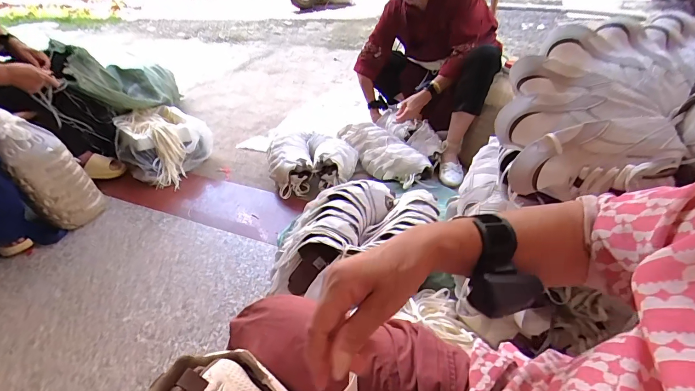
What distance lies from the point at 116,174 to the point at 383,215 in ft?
3.81

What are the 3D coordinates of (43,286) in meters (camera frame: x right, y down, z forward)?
(-0.906, 0.272, 1.058)

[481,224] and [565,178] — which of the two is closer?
[481,224]

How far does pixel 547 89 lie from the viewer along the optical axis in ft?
1.88

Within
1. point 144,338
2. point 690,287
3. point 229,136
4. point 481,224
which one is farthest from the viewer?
point 229,136

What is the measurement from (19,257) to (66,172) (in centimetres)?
32.5

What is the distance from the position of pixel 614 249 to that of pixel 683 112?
0.36 meters

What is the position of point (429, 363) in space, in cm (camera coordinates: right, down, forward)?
(8.6, 17.6, 37.2)

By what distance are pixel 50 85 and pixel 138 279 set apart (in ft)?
2.38

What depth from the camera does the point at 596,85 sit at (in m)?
0.55

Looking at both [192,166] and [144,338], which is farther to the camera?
[192,166]

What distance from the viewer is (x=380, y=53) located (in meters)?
1.82

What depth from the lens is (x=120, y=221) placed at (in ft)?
4.21

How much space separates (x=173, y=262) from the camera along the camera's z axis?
110.6 centimetres

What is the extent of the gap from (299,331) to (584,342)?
610 mm

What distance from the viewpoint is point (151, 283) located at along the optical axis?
3.435 ft

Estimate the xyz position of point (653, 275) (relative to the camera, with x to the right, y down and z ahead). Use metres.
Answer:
(0.193, 0.051, 0.223)

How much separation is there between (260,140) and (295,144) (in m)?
0.43

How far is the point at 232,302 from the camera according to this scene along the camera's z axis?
973 millimetres

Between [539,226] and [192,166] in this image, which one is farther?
[192,166]

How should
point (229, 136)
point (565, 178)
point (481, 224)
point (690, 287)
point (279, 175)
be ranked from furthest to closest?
point (229, 136)
point (279, 175)
point (565, 178)
point (481, 224)
point (690, 287)

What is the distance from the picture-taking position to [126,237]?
3.967 ft

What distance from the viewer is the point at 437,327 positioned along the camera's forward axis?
77.5 centimetres
